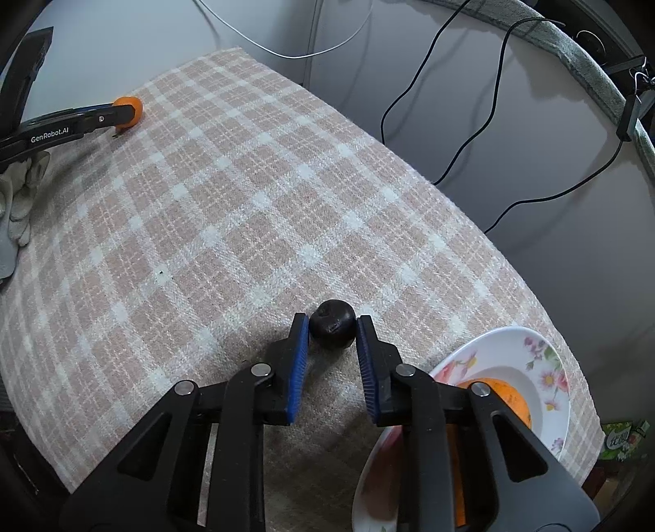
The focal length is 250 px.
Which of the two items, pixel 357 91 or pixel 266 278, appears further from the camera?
pixel 357 91

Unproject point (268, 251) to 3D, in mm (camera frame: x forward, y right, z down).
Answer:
(145, -36, -4)

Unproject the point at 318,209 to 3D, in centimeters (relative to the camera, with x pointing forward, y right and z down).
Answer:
(16.1, -0.7, -3.2)

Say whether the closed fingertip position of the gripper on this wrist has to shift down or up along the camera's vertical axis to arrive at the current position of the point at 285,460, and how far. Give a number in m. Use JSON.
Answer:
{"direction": "down", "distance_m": 0.072}

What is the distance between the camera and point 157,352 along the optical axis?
0.363 feet

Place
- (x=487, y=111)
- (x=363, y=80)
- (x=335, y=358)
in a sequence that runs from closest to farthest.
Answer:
(x=335, y=358)
(x=487, y=111)
(x=363, y=80)

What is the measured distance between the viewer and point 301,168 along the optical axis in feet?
0.560

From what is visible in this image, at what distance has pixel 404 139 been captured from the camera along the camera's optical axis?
1.227 ft

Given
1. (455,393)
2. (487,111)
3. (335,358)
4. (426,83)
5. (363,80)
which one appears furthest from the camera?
(363,80)

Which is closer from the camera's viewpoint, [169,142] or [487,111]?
[169,142]

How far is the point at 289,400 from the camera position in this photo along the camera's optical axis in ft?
0.229

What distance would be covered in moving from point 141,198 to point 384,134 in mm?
385

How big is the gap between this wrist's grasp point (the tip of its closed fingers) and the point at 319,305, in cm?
1.6

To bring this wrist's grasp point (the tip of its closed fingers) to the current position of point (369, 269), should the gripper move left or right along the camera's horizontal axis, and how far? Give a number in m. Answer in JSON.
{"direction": "right", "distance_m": 0.024}

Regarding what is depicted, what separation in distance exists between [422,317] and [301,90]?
231 mm

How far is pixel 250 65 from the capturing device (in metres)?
0.221

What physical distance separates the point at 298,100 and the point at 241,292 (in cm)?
18.3

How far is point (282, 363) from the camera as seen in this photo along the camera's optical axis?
8.3 centimetres

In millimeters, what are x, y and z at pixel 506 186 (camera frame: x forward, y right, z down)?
(289, 257, -105)

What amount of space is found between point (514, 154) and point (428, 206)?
0.692 feet

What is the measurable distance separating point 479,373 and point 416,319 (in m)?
0.053

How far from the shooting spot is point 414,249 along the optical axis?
163 millimetres

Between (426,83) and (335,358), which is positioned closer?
(335,358)

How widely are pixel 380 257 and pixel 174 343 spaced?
0.135 m

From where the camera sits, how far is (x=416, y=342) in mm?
140

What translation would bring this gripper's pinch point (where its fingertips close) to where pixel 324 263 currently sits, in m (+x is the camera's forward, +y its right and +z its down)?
(0.020, -0.004, -0.033)

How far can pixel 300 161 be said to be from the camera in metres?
0.173
